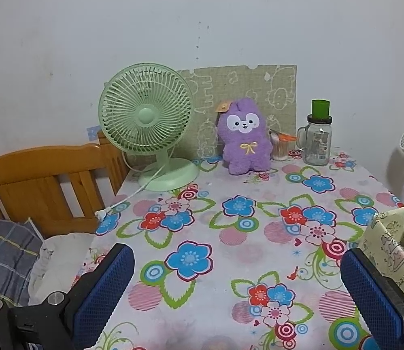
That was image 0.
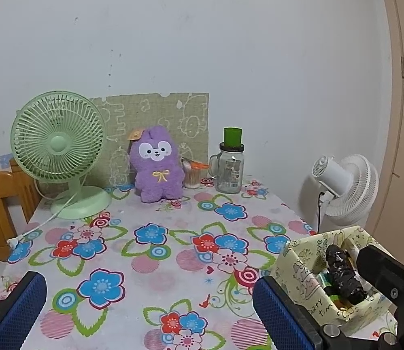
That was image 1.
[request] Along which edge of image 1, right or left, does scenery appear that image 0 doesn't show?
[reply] Right
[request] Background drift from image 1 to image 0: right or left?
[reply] Right
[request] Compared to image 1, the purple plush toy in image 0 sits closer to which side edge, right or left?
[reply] Right
